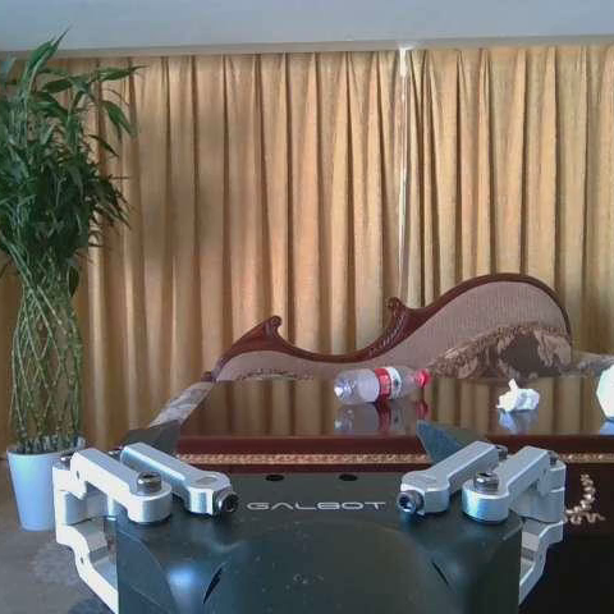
Input: To grasp the bottle, what opening width is needed? In metres, please.
Output: 0.06
Input: How far is the bottle from me, looking through this camera? In metres, please.
Output: 0.91
Input: How far from the camera would you say the potted plant is? In metres, please.
Output: 2.06
